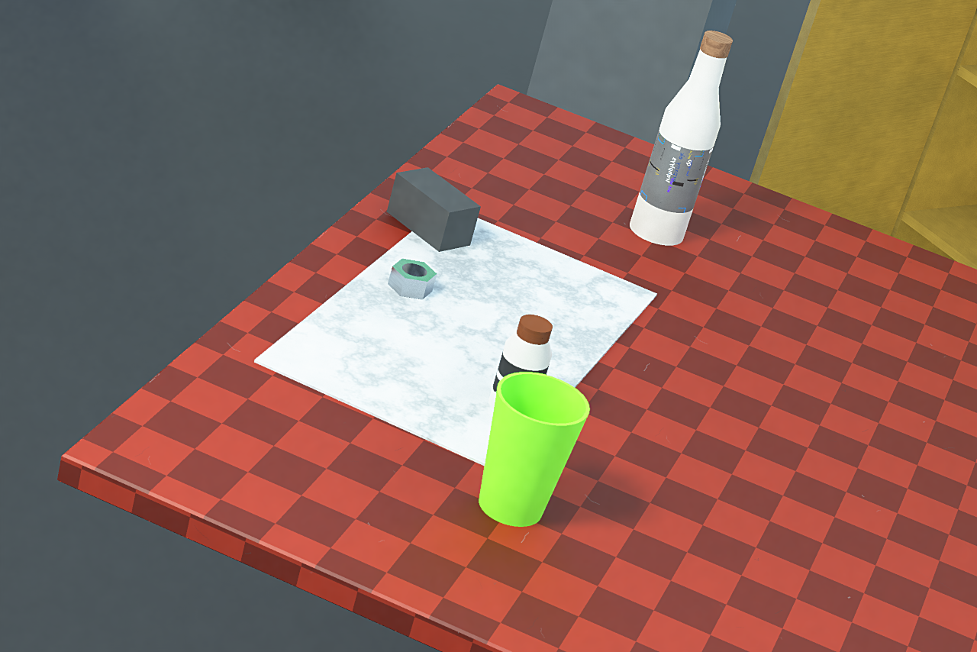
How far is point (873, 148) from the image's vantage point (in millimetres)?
2918

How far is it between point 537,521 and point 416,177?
0.52m

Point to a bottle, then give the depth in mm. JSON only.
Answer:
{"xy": [682, 149], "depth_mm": 2310}

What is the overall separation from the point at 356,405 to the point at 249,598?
0.84 metres

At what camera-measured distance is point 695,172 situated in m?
2.33

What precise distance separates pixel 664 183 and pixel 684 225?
5.9 centimetres

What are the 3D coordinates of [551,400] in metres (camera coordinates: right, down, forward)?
(0.052, 0.062, 1.848)

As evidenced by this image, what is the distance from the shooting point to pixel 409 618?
1.71 meters

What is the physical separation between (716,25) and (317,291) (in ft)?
5.87

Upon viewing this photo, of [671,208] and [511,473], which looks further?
[671,208]

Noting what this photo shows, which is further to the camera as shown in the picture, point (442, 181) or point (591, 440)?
point (442, 181)

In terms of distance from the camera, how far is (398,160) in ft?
12.68

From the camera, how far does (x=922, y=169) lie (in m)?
3.02

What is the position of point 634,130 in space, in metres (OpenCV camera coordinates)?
(0.246, -0.330, 3.741)

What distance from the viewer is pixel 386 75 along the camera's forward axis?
4.17m

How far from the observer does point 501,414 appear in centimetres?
179.6

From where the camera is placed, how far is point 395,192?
225.3 cm

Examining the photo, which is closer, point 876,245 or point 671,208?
point 671,208

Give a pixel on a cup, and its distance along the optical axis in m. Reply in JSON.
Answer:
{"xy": [529, 445], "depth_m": 1.791}
